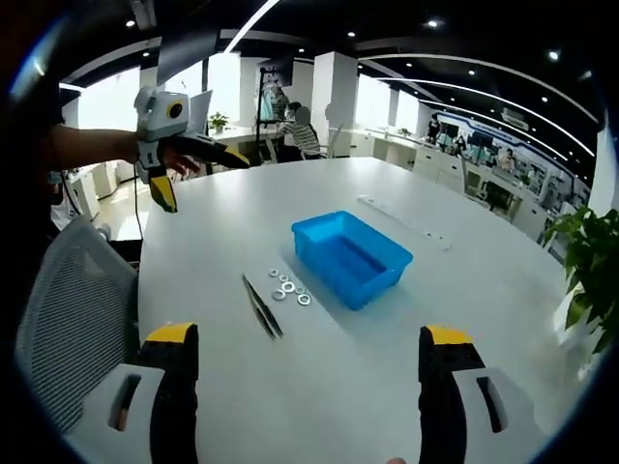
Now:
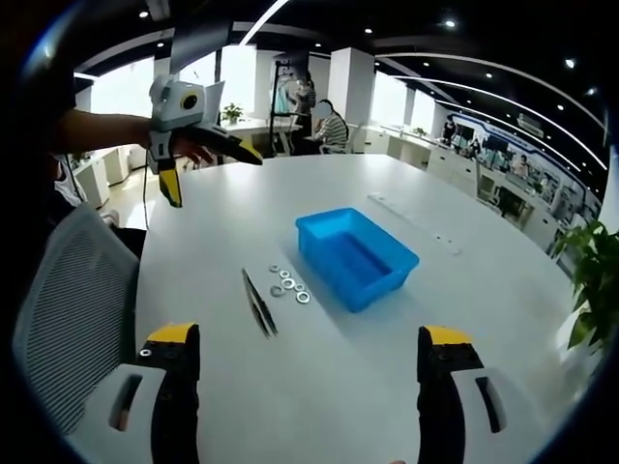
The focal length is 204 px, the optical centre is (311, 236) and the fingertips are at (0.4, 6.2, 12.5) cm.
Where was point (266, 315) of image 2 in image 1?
[270, 319]
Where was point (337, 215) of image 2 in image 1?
[330, 218]
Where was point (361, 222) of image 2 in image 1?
[354, 224]
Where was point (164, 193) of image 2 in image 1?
[158, 201]
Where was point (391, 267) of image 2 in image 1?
[386, 265]
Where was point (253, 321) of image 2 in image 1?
[258, 325]
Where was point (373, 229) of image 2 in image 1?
[367, 230]
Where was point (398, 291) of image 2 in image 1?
[395, 288]
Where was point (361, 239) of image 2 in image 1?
[355, 240]
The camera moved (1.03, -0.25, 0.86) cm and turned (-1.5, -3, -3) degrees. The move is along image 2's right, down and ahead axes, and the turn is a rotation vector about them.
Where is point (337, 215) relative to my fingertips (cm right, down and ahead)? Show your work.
In image 1: (330, 218)
Lens distortion: small
Corrected for the turn = (330, 218) rotated by (1.5, 3, 3) degrees = (342, 214)
Disparity in x = 342 - 337 = 5 px, too small to triangulate
Depth by eye ≈ 36.1 cm
Right of the camera = (x - centre x) * depth / focal length = (337 - 311) * 36.1 / 204 = 4.6 cm
Down from the camera = (y - centre y) * depth / focal length = (215 - 236) * 36.1 / 204 = -3.7 cm
Offset = (right, down, depth) - fingertips = (4.6, -3.7, 36.1) - (0.4, 6.2, 12.5) = (4.2, -9.9, 23.6) cm
If I closed now, would that point be between the fingertips? no
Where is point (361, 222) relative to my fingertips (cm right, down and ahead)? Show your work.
In image 1: (354, 224)
Lens distortion: small
Corrected for the turn = (354, 224) rotated by (1.5, 3, 3) degrees = (366, 221)
Disparity in x = 366 - 361 = 5 px, too small to triangulate
Depth by eye ≈ 35.6 cm
Right of the camera ≈ 8.9 cm
Down from the camera ≈ -2.4 cm
Offset = (right, down, depth) - fingertips = (8.9, -2.4, 35.6) - (0.4, 6.2, 12.5) = (8.5, -8.6, 23.1) cm
If I closed now, would that point be between the fingertips? no
